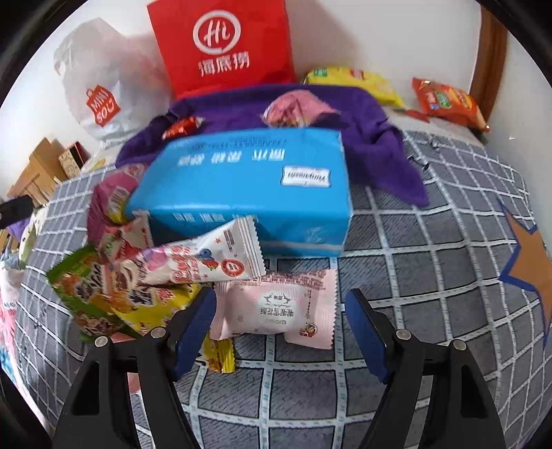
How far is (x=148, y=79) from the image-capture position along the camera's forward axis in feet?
0.889

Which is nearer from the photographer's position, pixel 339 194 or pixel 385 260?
pixel 339 194

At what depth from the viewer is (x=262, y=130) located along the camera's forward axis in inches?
5.81

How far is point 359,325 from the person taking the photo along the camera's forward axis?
8.8 centimetres

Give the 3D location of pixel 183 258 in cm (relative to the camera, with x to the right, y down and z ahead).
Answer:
(-5.5, 1.3, 11.1)

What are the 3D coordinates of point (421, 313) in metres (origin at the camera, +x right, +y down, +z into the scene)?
(0.098, 0.054, 0.117)

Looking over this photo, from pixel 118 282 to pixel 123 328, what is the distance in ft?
0.112

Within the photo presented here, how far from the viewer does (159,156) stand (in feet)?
0.498

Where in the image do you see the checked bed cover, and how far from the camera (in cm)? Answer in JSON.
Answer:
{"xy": [431, 276], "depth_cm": 12.9}

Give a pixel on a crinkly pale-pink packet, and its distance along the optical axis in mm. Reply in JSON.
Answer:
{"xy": [276, 309], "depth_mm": 116}

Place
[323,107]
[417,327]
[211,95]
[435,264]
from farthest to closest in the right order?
1. [211,95]
2. [323,107]
3. [435,264]
4. [417,327]

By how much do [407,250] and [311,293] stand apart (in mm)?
83

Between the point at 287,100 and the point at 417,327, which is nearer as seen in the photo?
the point at 417,327

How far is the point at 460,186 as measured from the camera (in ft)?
0.572

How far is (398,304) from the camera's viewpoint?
12.3 cm

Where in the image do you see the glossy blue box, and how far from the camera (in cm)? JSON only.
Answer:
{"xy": [248, 187], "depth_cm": 11.6}

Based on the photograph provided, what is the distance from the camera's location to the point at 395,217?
161 mm

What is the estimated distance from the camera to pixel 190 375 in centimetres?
10.5

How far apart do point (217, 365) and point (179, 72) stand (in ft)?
1.431

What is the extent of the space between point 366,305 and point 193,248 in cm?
9.4
